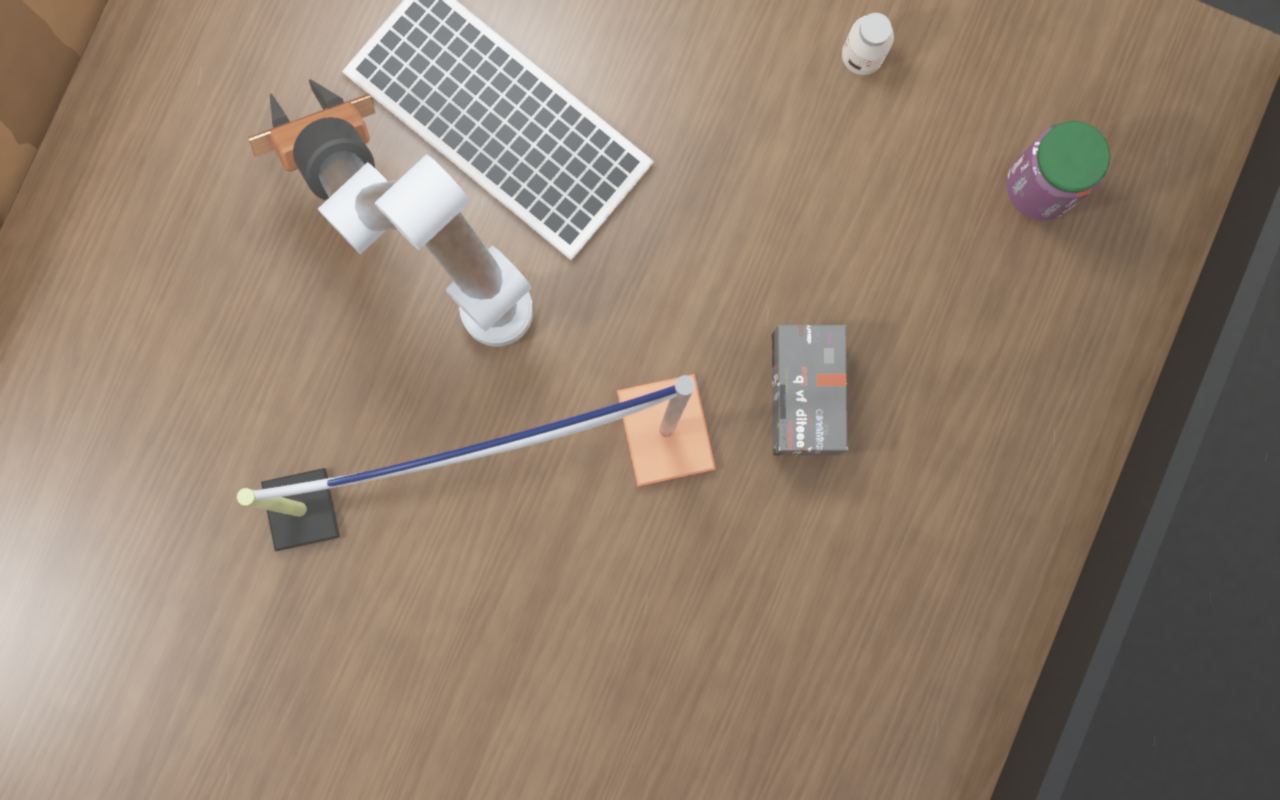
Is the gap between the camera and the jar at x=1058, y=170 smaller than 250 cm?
Yes

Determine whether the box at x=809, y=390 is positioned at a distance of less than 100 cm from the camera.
No

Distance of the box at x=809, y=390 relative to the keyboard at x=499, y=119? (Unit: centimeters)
Roughly 42 cm in a straight line.

